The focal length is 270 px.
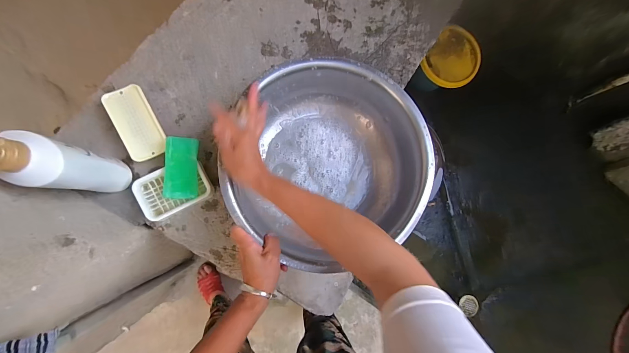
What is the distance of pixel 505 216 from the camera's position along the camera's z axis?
1483 millimetres

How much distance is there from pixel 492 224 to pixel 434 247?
0.350 metres

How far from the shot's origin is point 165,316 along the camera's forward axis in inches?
41.87

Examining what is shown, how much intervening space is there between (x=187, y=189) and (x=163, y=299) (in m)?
0.752

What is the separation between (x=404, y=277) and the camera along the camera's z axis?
0.952 ft

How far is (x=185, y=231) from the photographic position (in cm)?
49.8

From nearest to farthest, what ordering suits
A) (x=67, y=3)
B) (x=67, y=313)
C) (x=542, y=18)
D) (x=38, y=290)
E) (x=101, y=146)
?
(x=38, y=290)
(x=67, y=313)
(x=101, y=146)
(x=542, y=18)
(x=67, y=3)

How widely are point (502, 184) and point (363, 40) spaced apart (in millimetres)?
1342

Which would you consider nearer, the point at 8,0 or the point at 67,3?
the point at 8,0

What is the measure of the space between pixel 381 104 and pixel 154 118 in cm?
42.4

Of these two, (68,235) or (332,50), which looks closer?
(68,235)

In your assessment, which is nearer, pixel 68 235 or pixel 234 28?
pixel 68 235

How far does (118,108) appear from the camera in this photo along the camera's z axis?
0.468 meters

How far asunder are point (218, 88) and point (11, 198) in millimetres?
346

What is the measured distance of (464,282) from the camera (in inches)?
59.42

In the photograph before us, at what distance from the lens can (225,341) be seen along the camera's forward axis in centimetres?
33.4

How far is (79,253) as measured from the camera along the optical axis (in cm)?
35.3

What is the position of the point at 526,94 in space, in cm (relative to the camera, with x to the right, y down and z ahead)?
(114.3, -44.5, 145.0)

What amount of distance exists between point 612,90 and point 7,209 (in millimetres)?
2209

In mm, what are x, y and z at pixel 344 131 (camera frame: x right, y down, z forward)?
(62, -94, 567)

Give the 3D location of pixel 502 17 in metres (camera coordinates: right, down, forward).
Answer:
(0.916, -0.779, 1.311)

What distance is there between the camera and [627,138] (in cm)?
144.2

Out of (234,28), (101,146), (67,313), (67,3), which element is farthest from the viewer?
(67,3)
